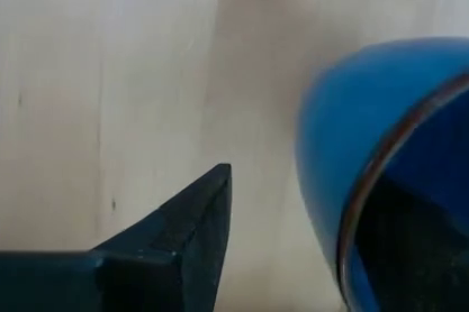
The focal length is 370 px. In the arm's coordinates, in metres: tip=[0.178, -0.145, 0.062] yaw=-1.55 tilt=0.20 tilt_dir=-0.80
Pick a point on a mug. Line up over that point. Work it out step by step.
Mug: at (403, 238)
Going straight down, the gripper lands at: (254, 123)
Offset right in the picture ≈ 0.014 m
Offset up in the picture ≈ 0.002 m
Picture right, in the arm's axes = (cos(yaw), sin(yaw)) = (cos(-1.55), sin(-1.55)) = (0.021, -1.000)
Picture up, in the arm's axes = (-sin(yaw), cos(yaw)) = (1.000, 0.021)
Move = offset right × picture right + offset up × picture up = 0.014 × (0.021, -1.000) + 0.002 × (1.000, 0.021) = (0.002, -0.014) m
New position = tip + move = (0.178, -0.145) + (0.002, -0.014) = (0.180, -0.159) m
Length of the move = √(0.002² + (-0.014)²) = 0.014 m
Lined up before moving (within 0.02 m)? 0.014 < 0.02, so yes
